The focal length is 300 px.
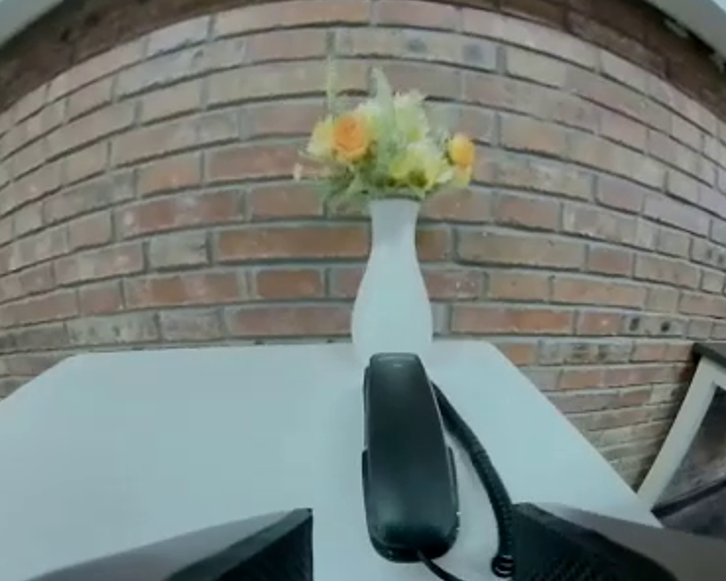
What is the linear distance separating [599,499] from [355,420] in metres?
0.225

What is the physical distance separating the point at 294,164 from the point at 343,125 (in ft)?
0.604

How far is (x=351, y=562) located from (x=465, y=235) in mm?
421

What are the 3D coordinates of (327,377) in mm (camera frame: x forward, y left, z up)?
(361, 46, -106)

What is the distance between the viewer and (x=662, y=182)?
1.310 ft

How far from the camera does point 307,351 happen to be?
43.9 cm

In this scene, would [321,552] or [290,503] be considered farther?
[290,503]

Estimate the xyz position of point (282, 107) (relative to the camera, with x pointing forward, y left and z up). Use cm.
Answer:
(40.9, 11.6, 25.9)

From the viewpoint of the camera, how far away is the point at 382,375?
0.219 meters

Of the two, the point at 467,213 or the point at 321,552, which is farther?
the point at 467,213

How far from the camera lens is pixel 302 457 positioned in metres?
0.223

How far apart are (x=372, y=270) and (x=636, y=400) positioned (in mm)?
664

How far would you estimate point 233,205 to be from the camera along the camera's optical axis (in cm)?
43.3

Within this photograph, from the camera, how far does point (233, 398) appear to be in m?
0.320

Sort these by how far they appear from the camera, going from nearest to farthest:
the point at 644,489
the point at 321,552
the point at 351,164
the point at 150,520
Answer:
the point at 321,552 < the point at 150,520 < the point at 351,164 < the point at 644,489

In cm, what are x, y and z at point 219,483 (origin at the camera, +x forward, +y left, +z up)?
(19.5, 12.0, -14.4)

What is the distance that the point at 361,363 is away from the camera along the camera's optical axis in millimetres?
356

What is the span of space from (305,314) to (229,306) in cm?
12.1

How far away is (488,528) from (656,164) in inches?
25.91

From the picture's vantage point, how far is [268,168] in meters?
0.424

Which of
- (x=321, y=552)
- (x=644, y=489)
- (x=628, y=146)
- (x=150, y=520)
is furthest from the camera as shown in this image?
(x=644, y=489)

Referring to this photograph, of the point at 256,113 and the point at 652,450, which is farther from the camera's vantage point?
the point at 652,450

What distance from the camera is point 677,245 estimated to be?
415 mm
